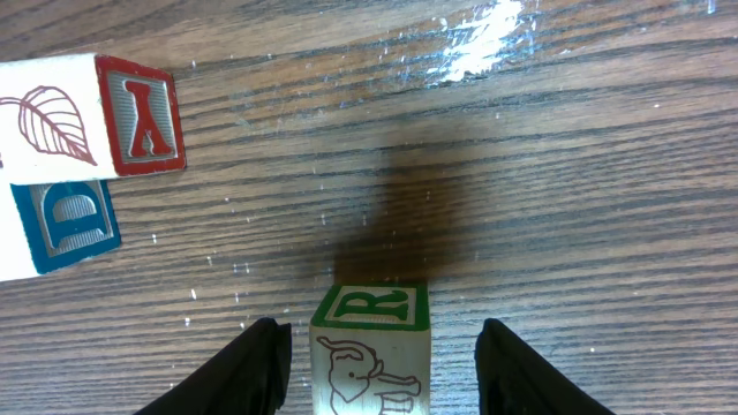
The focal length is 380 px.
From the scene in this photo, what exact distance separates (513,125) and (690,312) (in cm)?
7.5

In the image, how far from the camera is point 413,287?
113mm

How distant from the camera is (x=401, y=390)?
0.088 metres

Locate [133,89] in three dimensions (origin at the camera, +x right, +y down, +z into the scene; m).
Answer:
(-0.062, -0.031, 0.097)

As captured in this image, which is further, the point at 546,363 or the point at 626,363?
the point at 626,363

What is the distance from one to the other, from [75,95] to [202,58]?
3.6 cm

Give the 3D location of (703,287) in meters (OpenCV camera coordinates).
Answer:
(0.095, 0.022, 0.106)

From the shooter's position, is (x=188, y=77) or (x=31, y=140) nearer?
(x=31, y=140)

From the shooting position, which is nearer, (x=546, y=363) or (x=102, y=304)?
(x=546, y=363)

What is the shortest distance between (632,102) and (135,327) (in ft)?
0.566

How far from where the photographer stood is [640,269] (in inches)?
4.21

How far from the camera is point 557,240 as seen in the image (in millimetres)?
108

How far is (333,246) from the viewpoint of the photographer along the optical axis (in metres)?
0.117

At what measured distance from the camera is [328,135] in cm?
11.2

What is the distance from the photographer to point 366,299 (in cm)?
10.4

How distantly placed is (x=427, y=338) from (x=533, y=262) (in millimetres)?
45

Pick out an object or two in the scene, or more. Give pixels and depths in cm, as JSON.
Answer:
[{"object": "block", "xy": [142, 113], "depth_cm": 10.0}]

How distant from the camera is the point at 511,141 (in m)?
0.105
